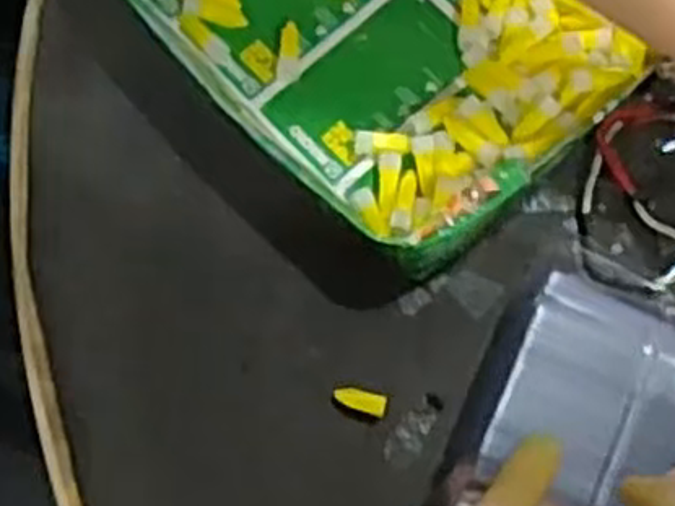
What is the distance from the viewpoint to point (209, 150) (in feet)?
1.88

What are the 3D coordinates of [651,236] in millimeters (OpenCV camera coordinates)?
(151, -8, 549)

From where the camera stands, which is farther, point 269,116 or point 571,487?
point 269,116

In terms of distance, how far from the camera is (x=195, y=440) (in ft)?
1.78

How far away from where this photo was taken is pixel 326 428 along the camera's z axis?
53.2 cm

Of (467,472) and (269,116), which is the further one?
(269,116)

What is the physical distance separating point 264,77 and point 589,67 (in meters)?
0.16

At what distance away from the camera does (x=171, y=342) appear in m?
0.56

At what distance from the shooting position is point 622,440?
504 millimetres

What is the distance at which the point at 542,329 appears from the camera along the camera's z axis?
535mm

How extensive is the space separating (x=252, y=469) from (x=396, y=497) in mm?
66

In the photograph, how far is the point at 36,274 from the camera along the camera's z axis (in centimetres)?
56.9

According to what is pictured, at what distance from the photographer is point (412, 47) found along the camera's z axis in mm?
585

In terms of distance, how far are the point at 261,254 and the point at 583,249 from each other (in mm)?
156

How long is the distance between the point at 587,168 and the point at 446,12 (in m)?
0.11

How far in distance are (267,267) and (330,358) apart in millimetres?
54

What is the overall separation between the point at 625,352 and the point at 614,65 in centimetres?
14.0

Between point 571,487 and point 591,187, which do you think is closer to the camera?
point 571,487

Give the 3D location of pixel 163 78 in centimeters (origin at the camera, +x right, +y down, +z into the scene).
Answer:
(-8.7, -8.7, 58.3)

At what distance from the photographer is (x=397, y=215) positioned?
0.55 meters

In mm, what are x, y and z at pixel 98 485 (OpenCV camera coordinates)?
(-109, 107, 540)
